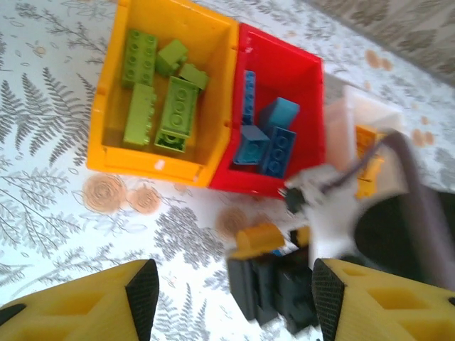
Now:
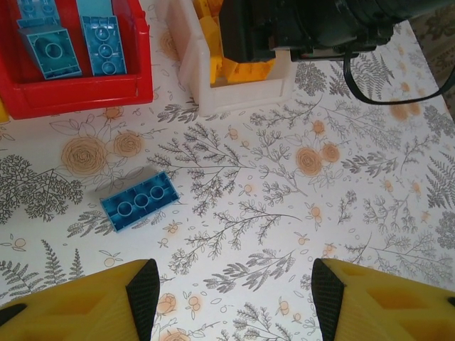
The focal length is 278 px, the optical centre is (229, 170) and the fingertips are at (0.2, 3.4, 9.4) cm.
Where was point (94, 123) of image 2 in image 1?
[246, 201]
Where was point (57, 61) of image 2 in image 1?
[250, 155]
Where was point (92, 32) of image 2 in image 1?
[277, 139]
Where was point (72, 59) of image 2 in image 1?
[260, 156]
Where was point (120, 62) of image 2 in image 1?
[282, 164]
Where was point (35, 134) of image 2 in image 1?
[206, 196]
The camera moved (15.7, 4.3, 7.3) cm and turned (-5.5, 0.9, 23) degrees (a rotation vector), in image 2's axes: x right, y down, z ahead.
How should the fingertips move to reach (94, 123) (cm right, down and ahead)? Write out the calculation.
In image 1: (246, 201)
Lens distortion: small
Without the rotation = (246, 201) rotated by (5.5, -0.9, -23) degrees = (247, 167)
Disparity in x = 247 - 94 = 153 px
Pixels from centre = 247 - 229 = 18 px
Depth = (focal length * move right - pixels from centre * move ahead) / disparity = (278 * 15.7 - 18 * 7.3) / 153 = (4364.6 - 131.4) / 153 = 4233.2 / 153 = 27.7 cm
Right of the camera: about -13.5 cm
Down from the camera: about -4.8 cm
From the fingertips = (right, down, depth) - fingertips = (-13.5, -4.8, 27.7) - (0.2, 3.4, 9.4) = (-13.7, -8.2, 18.3) cm
Would the fingertips close on that exact spot? no
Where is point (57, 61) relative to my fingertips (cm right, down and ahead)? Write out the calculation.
In image 1: (250, 155)
Lens distortion: small
Without the rotation = (250, 155) rotated by (5.5, -0.9, -23) degrees = (233, 123)
Disparity in x = 233 - 57 = 176 px
Pixels from centre = 233 - 229 = 4 px
Depth = (focal length * move right - pixels from centre * move ahead) / disparity = (278 * 15.7 - 4 * 7.3) / 176 = (4364.6 - 29.2) / 176 = 4335.4 / 176 = 24.6 cm
Right of the camera: about -15.5 cm
Down from the camera: about -9.8 cm
From the fingertips = (right, down, depth) - fingertips = (-15.5, -9.8, 24.6) - (0.2, 3.4, 9.4) = (-15.7, -13.2, 15.2) cm
Would the fingertips close on that exact spot? no
